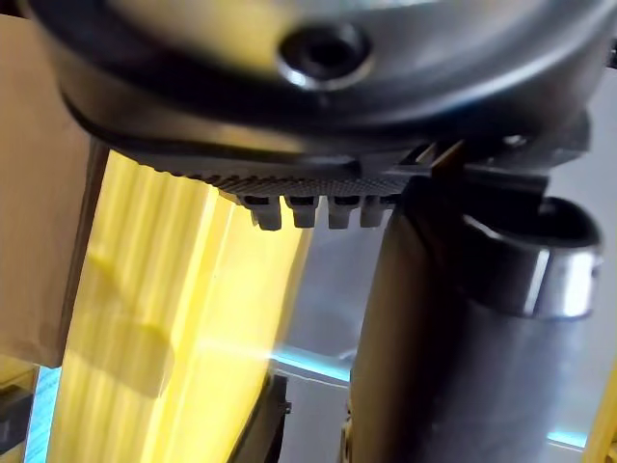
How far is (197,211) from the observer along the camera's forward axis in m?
0.121

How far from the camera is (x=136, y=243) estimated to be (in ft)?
0.410

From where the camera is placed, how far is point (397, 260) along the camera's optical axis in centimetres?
6.1

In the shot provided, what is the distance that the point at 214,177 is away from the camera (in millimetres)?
72

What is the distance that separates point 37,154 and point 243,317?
0.526 feet

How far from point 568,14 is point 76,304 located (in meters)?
0.186

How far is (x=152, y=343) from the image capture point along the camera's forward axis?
5.16 inches

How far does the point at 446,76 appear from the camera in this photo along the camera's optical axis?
0.135 ft

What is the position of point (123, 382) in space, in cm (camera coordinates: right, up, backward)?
(-9.3, -6.4, -13.5)

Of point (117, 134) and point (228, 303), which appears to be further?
point (228, 303)

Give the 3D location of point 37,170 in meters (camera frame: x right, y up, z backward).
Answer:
(-0.159, 0.042, -0.159)

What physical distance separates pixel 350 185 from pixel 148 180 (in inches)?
3.59

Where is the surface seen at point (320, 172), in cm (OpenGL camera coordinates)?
(0.0, 1.6, -6.1)

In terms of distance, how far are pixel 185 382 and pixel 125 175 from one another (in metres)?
0.104

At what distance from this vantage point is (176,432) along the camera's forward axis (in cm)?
15.5

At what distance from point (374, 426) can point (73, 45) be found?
88mm

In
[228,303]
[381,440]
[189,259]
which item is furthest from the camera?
[228,303]

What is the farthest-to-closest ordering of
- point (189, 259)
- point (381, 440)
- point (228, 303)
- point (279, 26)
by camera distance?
point (228, 303), point (189, 259), point (381, 440), point (279, 26)

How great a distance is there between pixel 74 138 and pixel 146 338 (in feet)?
0.384

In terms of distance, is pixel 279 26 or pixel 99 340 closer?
pixel 279 26

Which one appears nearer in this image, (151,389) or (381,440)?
(381,440)

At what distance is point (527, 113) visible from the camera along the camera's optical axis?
47 mm

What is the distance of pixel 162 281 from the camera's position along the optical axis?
12.6 cm
